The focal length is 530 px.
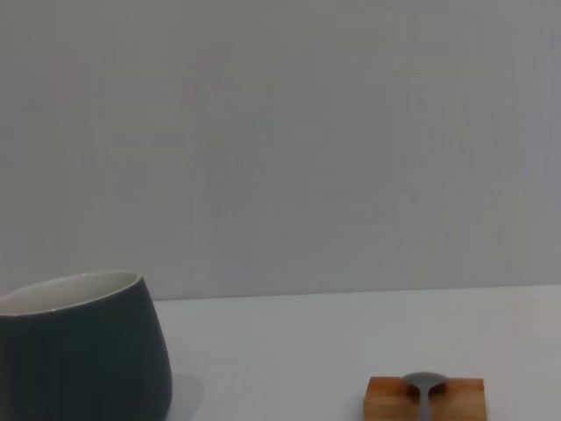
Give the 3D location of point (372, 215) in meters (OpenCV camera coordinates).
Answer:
(0.083, 0.003, 0.506)

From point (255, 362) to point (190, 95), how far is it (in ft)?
0.85

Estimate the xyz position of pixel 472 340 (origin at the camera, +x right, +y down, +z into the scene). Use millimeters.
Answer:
(133, 93, 385)

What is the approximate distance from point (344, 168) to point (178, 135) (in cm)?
16.3

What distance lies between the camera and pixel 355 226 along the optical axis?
0.51 metres

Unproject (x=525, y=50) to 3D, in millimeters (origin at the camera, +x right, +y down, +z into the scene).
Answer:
(203, -137, 456)

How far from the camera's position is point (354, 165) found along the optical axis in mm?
498

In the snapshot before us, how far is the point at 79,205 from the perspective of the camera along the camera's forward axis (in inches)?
21.76

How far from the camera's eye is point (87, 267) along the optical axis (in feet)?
1.89

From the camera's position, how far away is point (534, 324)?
0.40 meters

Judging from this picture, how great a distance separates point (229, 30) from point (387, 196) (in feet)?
0.69

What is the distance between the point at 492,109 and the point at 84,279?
361 millimetres

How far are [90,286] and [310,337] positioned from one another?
0.17 m

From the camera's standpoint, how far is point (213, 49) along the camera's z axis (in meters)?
0.49

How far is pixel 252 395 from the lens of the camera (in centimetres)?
33.6

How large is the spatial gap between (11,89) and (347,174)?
13.46 inches

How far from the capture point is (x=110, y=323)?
27.5cm

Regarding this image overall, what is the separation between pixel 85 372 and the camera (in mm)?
267
